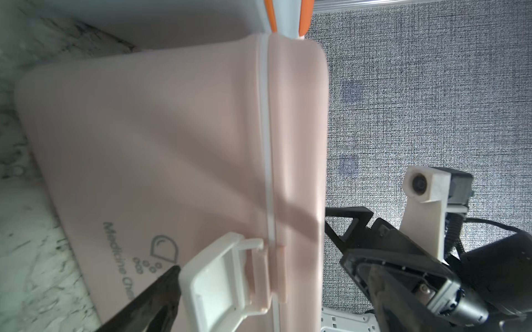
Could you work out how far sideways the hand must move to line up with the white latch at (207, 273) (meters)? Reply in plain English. Roughly 0.025 m to the left for the white latch at (207, 273).
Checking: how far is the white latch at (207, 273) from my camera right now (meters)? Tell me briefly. Around 0.074 m.
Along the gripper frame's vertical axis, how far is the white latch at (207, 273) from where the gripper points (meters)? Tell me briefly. Approximately 0.020 m up.
